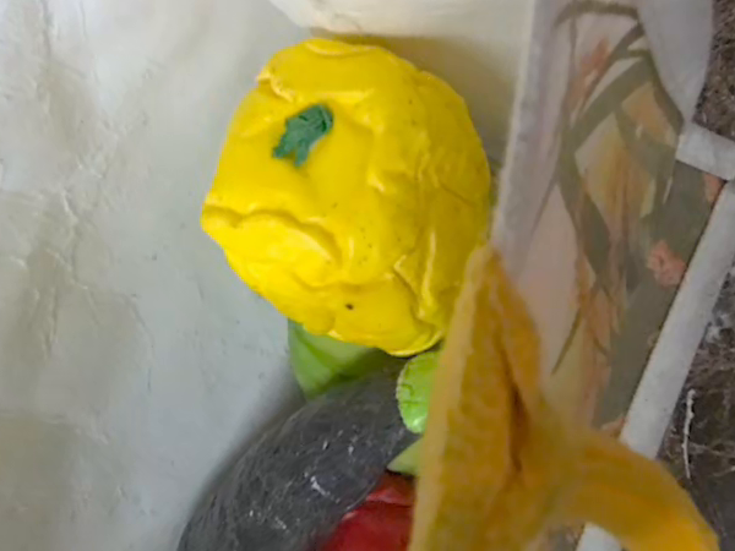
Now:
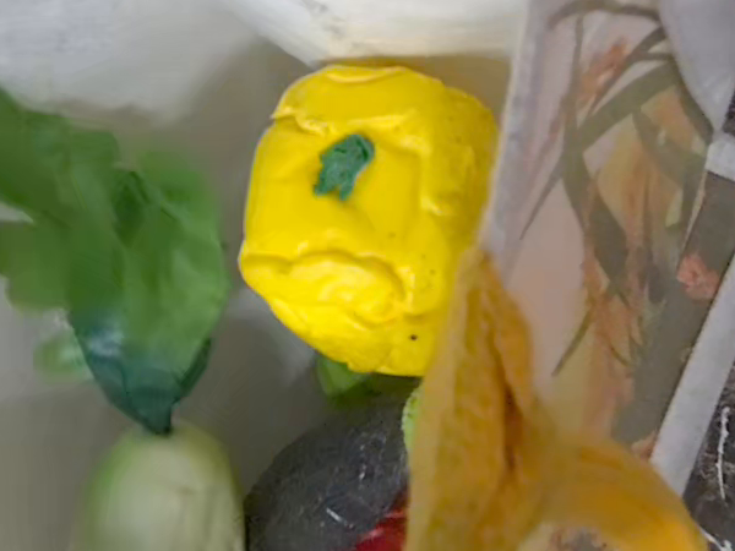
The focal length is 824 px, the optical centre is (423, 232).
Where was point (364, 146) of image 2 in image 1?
[325, 117]
